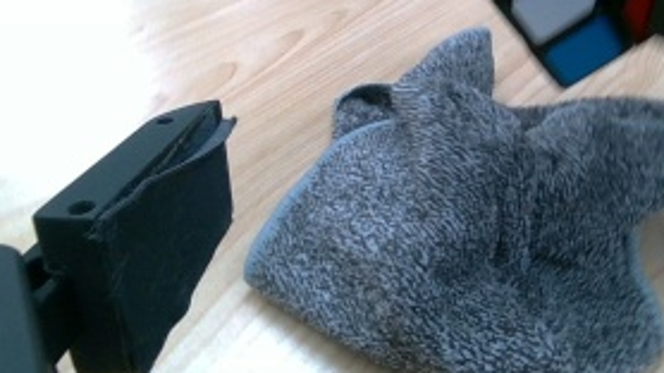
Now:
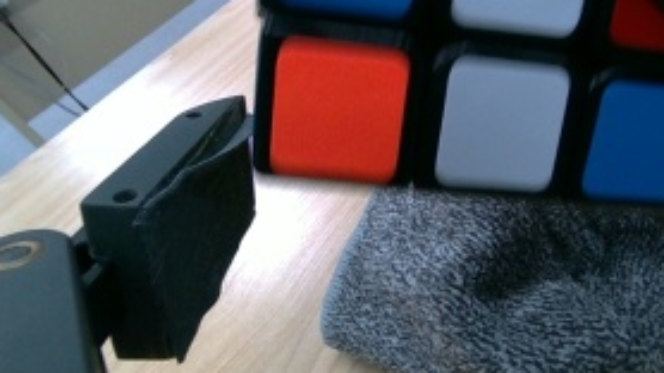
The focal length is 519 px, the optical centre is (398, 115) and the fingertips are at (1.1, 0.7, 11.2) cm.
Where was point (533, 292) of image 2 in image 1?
[475, 288]
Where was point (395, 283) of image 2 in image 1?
[350, 243]
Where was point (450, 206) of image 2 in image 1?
[431, 191]
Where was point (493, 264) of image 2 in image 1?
[456, 254]
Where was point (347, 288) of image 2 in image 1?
[285, 232]
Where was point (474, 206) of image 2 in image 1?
[456, 198]
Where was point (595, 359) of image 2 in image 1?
[522, 359]
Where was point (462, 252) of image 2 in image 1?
[435, 236]
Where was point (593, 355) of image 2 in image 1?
[521, 355]
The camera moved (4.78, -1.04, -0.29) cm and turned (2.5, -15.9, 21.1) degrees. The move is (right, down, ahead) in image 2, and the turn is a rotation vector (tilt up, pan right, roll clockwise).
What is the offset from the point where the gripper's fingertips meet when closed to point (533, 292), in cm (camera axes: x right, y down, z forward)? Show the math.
Same point in image 1: (475, 288)
Lens distortion: small
With the camera's turn undone = (475, 288) rotated by (-2.5, 15.9, -21.1) degrees = (703, 260)
Shift in x = 703 − 533 = 170 px
Pixels from centre = 703 − 398 = 305 px
Depth = (focal length × move right − pixels from centre × move ahead) ÷ shift = (519 × 4.78 − 305 × (-0.29)) ÷ 170 = (2480.82 − (-88.45)) ÷ 170 = 2569.27 ÷ 170 = 15.1 cm
Right of the camera = (x − centre x) × depth ÷ focal length = (533 − 398) × 15.1 ÷ 519 = 3.9 cm
Down from the camera = (y − centre y) × depth ÷ focal length = (292 − 115) × 15.1 ÷ 519 = 5.1 cm
From the fingertips = (right, down, depth) − fingertips = (3.9, 5.1, 15.1) − (1.1, 0.7, 11.2) = (2.8, 4.4, 3.9) cm
Would closing now pinch that exact spot? no
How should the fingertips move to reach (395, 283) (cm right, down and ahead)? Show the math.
Same point in image 1: (350, 243)
Lens distortion: small
With the camera's turn undone = (350, 243) rotated by (-2.5, 15.9, -21.1) degrees = (548, 253)
Shift in x = 548 − 395 = 153 px
Pixels from centre = 548 − 398 = 150 px
Depth = (focal length × move right − pixels from centre × move ahead) ÷ shift = (519 × 4.78 − 150 × (-0.29)) ÷ 153 = (2480.82 − (-43.5)) ÷ 153 = 2524.32 ÷ 153 = 16.5 cm
Right of the camera = (x − centre x) × depth ÷ focal length = (395 − 398) × 16.5 ÷ 519 = -0.1 cm
Down from the camera = (y − centre y) × depth ÷ focal length = (283 − 115) × 16.5 ÷ 519 = 5.3 cm
From the fingertips = (right, down, depth) − fingertips = (-0.1, 5.3, 16.5) − (1.1, 0.7, 11.2) = (-1.2, 4.6, 5.3) cm
Would closing now pinch that exact spot? no
